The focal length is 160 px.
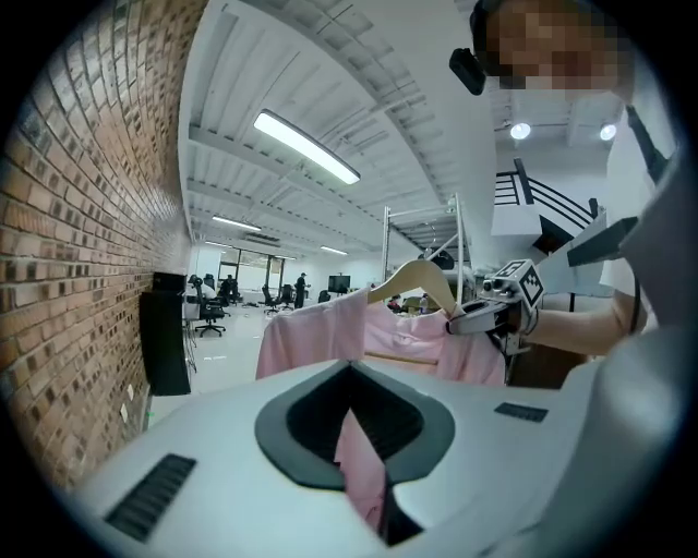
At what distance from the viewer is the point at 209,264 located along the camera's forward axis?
16.009 ft

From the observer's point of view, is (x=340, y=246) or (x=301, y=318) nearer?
(x=301, y=318)

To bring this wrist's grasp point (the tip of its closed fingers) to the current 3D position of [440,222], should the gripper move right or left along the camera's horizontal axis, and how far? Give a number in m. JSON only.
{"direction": "right", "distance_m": 0.861}

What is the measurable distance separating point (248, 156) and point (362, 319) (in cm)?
294.0

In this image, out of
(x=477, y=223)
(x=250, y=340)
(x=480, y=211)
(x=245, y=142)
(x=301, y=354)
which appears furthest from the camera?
(x=250, y=340)

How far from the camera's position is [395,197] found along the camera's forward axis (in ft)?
10.725

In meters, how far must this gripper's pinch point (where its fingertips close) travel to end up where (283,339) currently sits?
0.168

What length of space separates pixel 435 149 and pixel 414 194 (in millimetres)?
1245

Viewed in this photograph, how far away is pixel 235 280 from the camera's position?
5255 millimetres

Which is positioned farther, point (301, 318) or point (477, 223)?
point (477, 223)

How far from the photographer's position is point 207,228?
4.612 m

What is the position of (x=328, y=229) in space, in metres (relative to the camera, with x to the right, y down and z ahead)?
(-0.689, -1.519, 5.376)

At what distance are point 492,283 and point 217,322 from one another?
6.026 metres

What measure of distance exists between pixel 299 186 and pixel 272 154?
751 millimetres

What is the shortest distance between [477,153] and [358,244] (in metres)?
4.614

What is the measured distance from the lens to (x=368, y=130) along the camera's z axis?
166.4 cm

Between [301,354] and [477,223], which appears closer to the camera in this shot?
[301,354]

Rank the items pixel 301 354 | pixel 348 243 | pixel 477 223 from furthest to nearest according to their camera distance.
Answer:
pixel 348 243, pixel 477 223, pixel 301 354

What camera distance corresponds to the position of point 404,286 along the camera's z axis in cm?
27.5

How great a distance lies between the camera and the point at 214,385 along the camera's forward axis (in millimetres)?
1599

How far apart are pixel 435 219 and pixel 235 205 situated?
440.3 cm

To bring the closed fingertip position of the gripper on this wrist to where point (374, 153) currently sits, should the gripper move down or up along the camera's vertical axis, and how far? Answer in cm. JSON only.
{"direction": "up", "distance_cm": 183.2}

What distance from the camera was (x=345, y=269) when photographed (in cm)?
639.4

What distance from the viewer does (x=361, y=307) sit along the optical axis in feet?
0.816

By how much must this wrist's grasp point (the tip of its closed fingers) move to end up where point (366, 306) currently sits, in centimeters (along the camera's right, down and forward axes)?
(2.0, -0.3, 14.3)

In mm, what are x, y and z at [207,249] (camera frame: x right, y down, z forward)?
(-5093, -921, 4806)

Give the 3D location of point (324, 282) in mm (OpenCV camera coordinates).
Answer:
(-984, 326, 6421)
